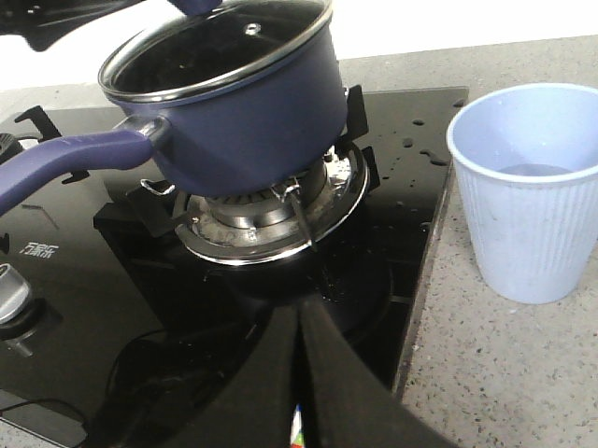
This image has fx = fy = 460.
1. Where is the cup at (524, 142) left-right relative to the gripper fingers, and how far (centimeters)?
right by 12.8 centimeters
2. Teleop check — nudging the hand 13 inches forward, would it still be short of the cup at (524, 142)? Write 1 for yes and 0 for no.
0
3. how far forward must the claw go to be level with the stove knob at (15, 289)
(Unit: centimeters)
~23.5 centimeters
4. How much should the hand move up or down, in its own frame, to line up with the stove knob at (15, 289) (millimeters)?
down by 119 millimeters
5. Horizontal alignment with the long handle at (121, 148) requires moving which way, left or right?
left
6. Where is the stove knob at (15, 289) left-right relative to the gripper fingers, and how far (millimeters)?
left by 231 millimeters
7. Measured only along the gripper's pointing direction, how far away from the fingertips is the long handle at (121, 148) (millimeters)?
~165 millimeters
